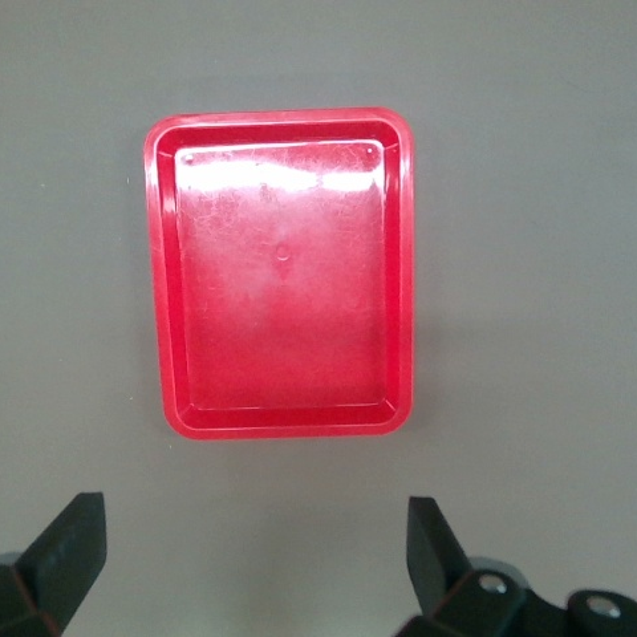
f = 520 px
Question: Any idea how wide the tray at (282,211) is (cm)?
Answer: about 26 centimetres

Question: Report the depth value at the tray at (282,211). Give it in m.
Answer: about 0.54 metres

